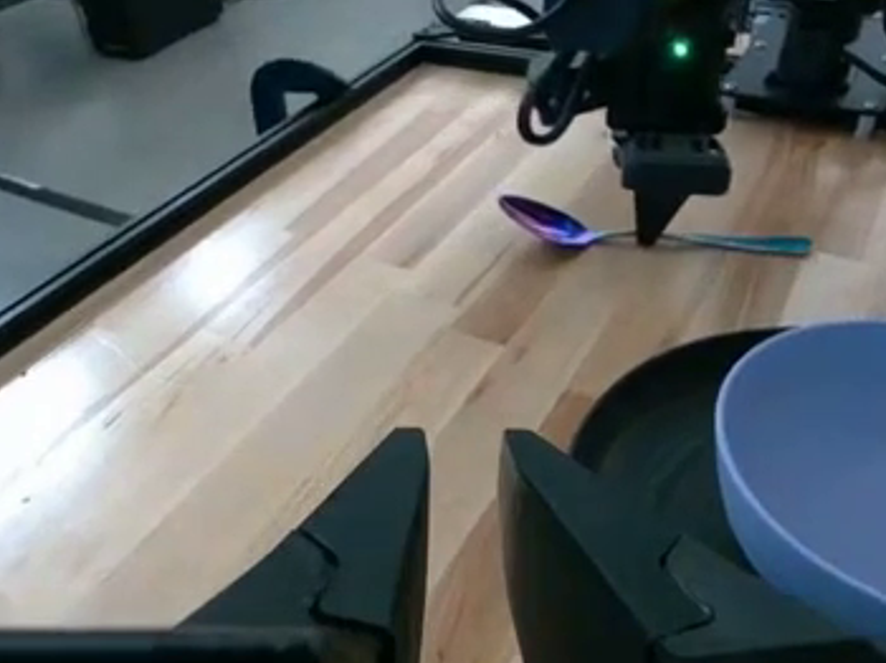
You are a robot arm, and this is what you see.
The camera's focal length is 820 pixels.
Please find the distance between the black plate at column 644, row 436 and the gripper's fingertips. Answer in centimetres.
About 30 cm.
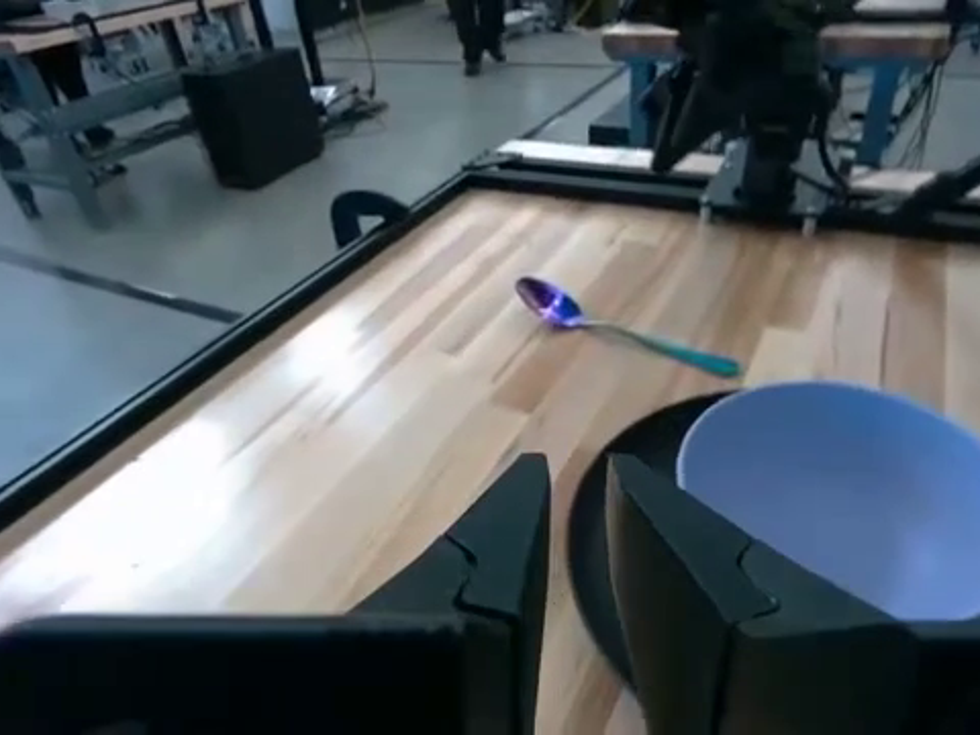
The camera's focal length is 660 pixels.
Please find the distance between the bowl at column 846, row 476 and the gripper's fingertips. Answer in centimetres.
About 30 cm.
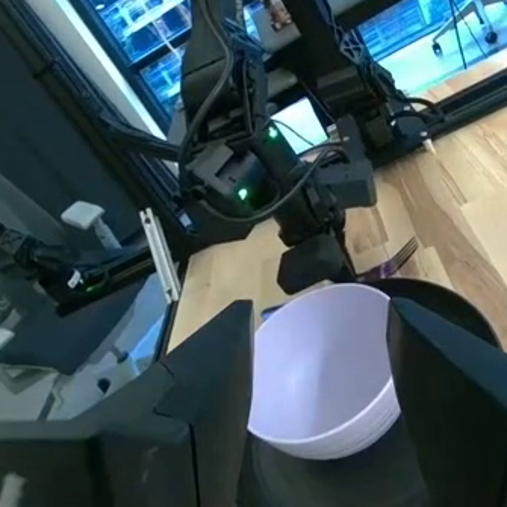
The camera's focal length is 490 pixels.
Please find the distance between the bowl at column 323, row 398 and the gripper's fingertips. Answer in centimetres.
About 34 cm.
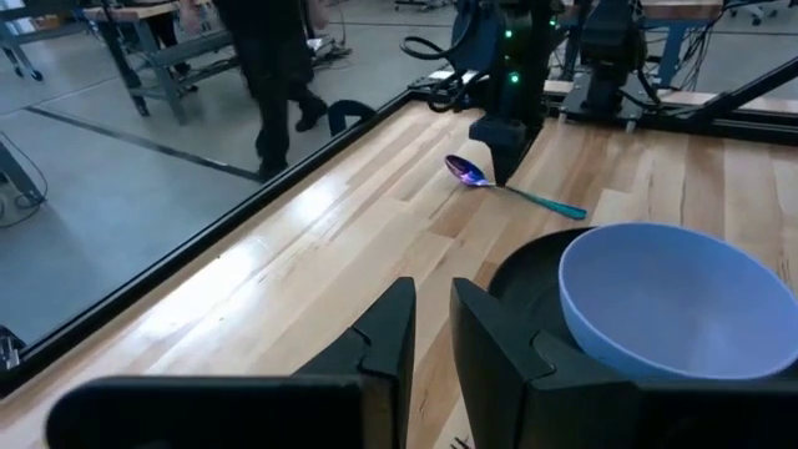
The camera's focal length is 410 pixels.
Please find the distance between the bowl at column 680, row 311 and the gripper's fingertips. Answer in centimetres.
About 32 cm.
